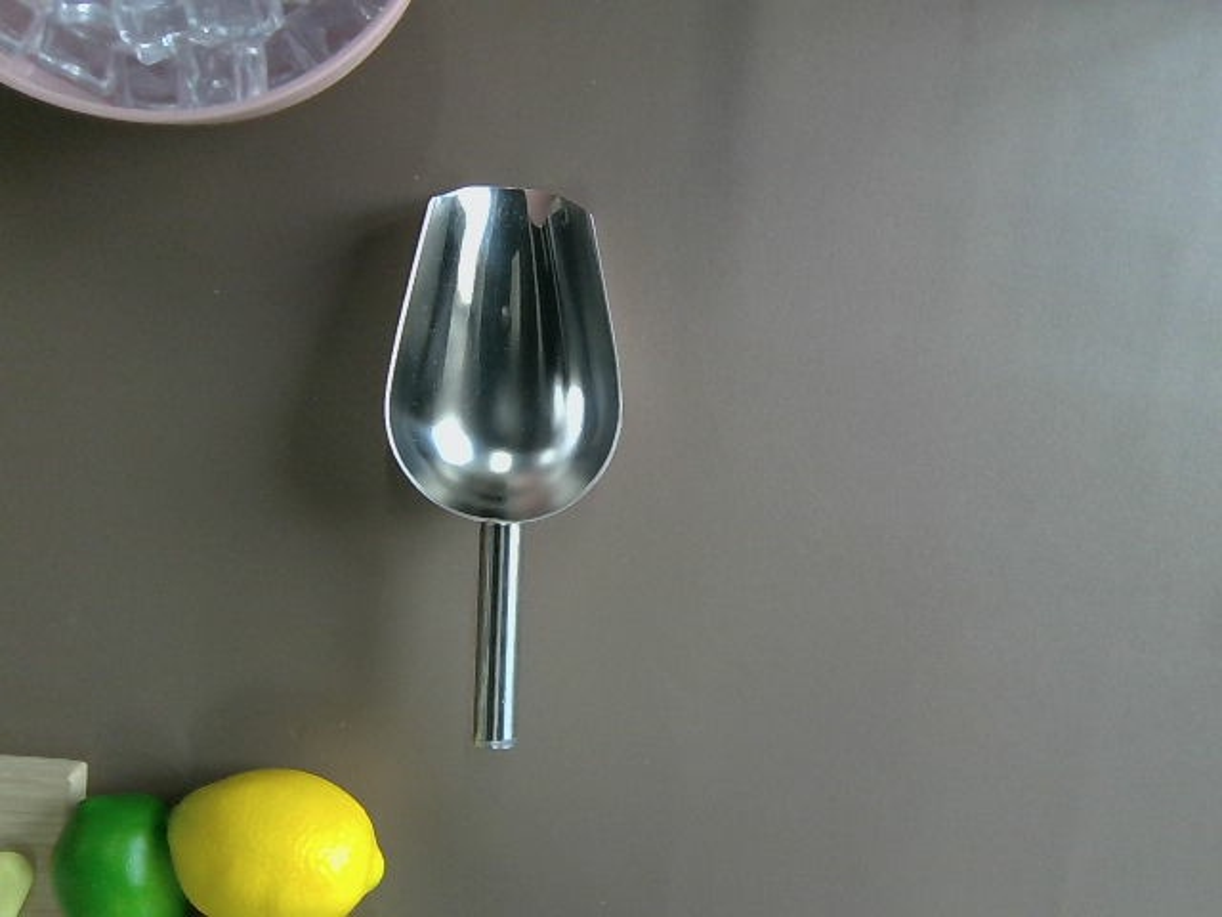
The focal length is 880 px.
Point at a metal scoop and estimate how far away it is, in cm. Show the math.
Location: (503, 386)
Endpoints: (503, 188), (503, 747)
Size in the image = 747 - 188 = 559 px
Actual size ≈ 24.0 cm
Depth = focal length * actual size / size in the image = 880 * 24.0 / 559 = 37.8 cm
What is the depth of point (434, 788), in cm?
42.4
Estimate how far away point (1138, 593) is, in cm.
46.5
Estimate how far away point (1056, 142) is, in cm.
42.9
